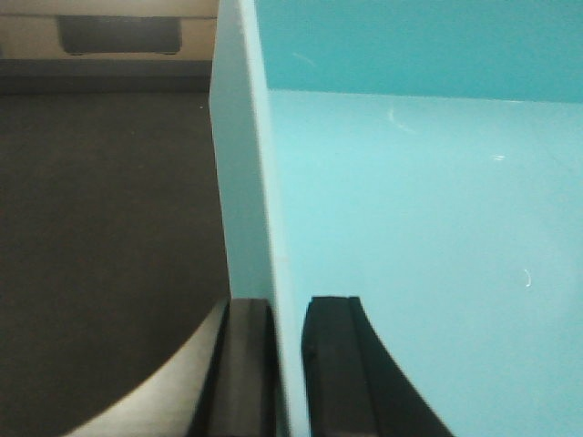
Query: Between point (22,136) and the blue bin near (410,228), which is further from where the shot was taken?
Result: The farther one is point (22,136).
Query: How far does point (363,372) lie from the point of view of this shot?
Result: Around 3.2 inches.
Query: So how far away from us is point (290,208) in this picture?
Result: Somewhere near 9.0 inches.
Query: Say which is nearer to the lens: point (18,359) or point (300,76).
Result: point (300,76)
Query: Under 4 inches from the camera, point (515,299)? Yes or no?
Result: No.
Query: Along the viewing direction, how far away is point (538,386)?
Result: Estimated at 8.6 inches.
